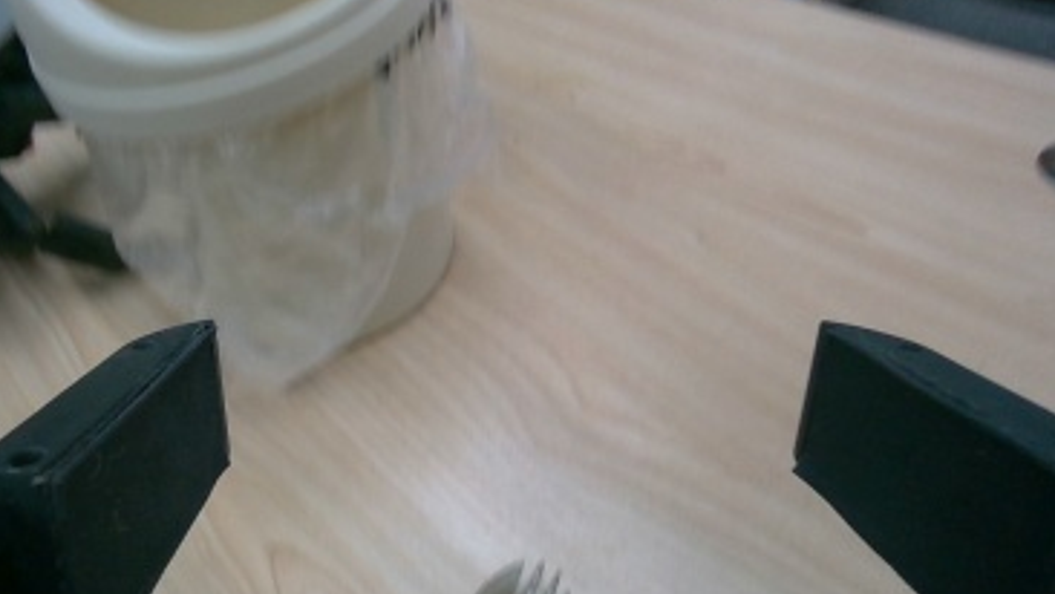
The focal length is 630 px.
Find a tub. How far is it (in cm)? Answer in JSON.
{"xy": [281, 174], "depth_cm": 19.9}
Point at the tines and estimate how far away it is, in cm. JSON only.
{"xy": [534, 592], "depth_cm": 20.7}
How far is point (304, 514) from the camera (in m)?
0.235
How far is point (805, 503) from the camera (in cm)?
21.6
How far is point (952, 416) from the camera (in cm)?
6.8
